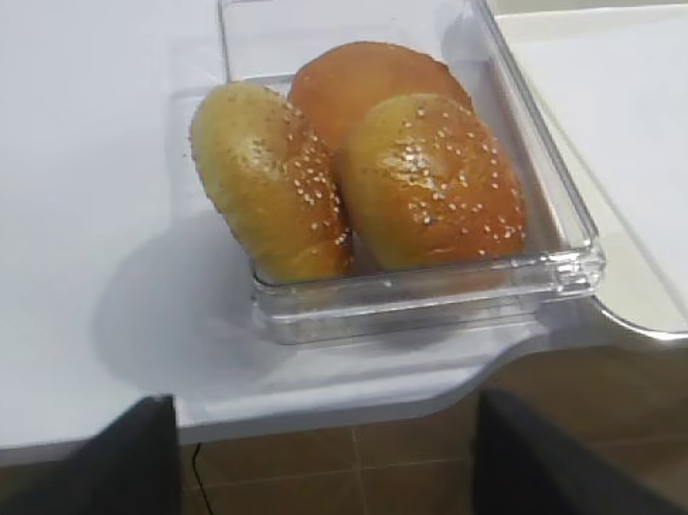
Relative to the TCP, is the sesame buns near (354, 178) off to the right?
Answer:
yes
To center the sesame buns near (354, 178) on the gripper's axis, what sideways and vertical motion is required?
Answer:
1.3 centimetres right and 2.2 centimetres up
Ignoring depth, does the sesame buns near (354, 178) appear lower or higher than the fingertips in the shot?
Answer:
higher
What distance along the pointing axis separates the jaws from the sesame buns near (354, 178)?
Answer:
14.6 centimetres
